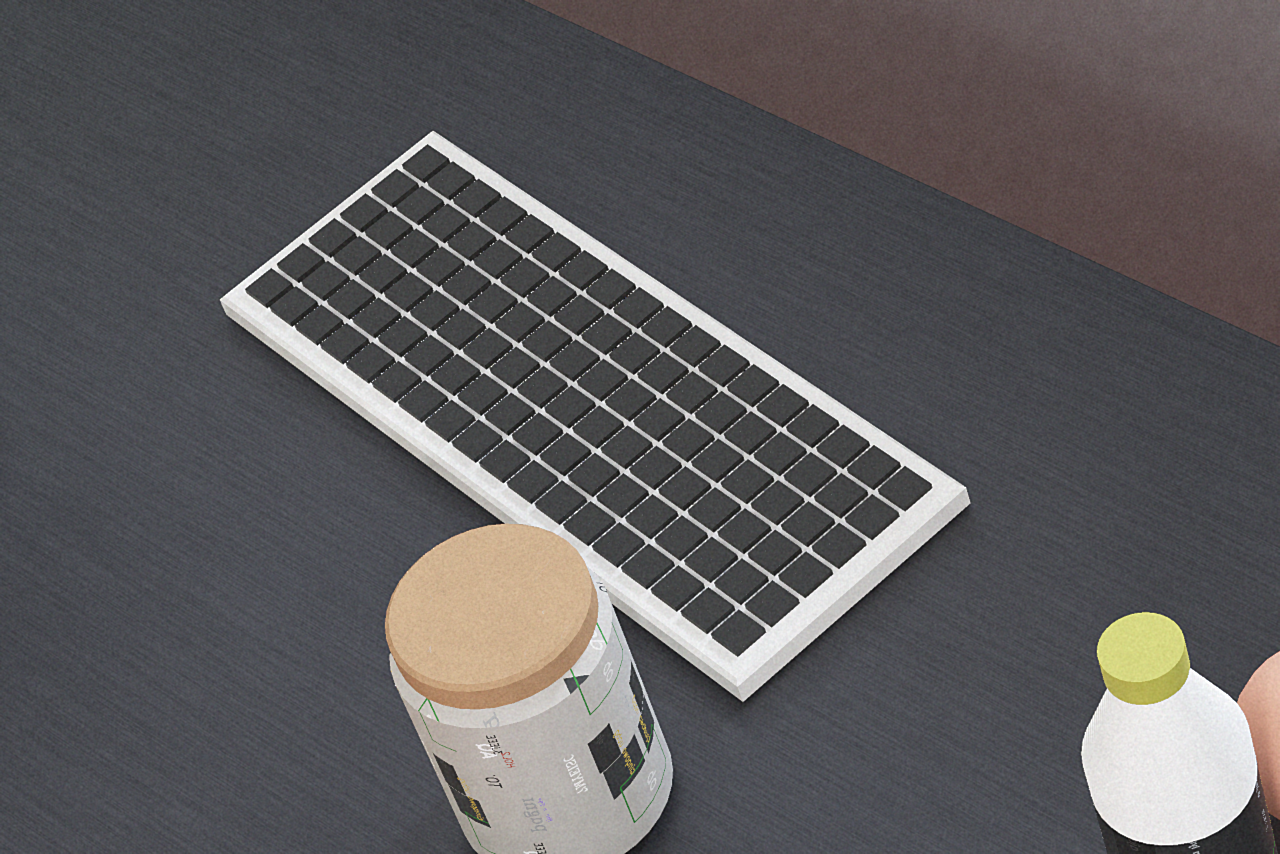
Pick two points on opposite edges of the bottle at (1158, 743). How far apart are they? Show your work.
Actual size ≈ 5.9 cm
Opposite edges: (1082, 761), (1247, 724)
Size in the image = √((1247 − 1082)² + (761 − 724)²) = 169 px
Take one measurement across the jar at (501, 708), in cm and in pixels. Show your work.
Actual size ≈ 8.7 cm
Opposite edges: (421, 740), (632, 658)
Size in the image = √((632 − 421)² + (740 − 658)²) = 226 px
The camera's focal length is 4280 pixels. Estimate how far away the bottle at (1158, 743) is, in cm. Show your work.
Depth = focal length × actual size / size in the image = 4280 × 5.9 / 169 = 149.4 cm
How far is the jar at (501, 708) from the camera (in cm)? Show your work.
Depth = focal length × actual size / size in the image = 4280 × 8.7 / 226 = 164.8 cm
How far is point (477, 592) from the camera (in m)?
1.632
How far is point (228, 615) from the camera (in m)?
1.827
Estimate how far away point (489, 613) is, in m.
1.623
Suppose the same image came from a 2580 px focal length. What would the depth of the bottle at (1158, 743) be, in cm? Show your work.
Depth = focal length × actual size / size in the image = 2580 × 5.9 / 169 = 90.1 cm
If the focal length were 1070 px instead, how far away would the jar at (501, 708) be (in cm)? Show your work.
Depth = focal length × actual size / size in the image = 1070 × 8.7 / 226 = 41.2 cm
